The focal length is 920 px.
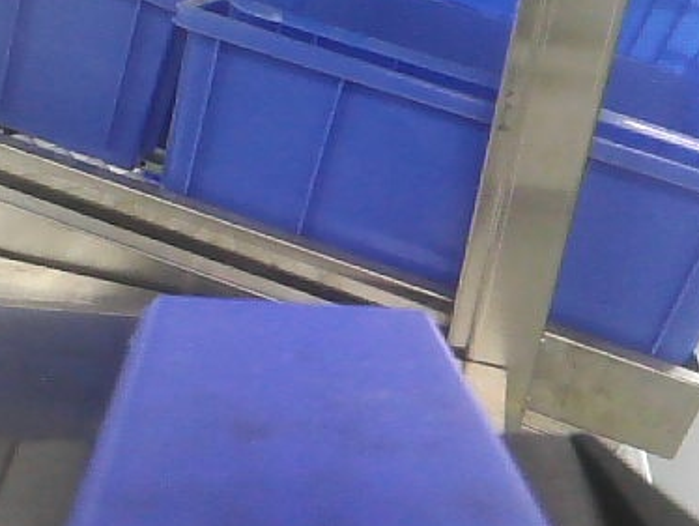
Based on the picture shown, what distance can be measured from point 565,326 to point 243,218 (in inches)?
10.55

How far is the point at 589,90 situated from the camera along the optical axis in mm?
596

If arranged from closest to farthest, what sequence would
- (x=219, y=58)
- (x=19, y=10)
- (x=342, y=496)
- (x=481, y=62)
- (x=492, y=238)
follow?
(x=342, y=496) → (x=492, y=238) → (x=219, y=58) → (x=19, y=10) → (x=481, y=62)

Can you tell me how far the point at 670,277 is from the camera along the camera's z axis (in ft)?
2.332

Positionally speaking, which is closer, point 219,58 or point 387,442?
point 387,442

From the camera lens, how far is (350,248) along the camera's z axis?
29.03 inches

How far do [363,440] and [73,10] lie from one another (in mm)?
741

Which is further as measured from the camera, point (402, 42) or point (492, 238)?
point (402, 42)

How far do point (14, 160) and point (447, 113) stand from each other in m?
0.346

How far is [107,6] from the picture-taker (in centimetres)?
75.3

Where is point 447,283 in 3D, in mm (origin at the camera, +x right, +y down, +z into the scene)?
(77, 16, 727)

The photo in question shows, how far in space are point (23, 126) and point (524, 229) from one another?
17.58 inches

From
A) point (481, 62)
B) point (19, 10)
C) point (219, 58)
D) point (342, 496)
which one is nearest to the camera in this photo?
point (342, 496)

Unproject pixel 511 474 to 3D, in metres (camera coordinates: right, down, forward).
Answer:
(0.015, 0.019, 0.086)

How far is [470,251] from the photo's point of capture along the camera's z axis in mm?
652

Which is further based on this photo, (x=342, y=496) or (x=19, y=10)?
(x=19, y=10)

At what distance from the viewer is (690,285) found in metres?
0.710

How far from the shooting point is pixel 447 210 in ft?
2.331

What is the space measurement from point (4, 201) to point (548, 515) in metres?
0.679

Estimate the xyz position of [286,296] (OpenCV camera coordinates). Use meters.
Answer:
(-0.046, 0.025, 0.685)

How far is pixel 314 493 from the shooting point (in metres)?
0.081

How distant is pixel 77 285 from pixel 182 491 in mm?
629

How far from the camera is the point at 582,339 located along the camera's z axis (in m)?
0.722
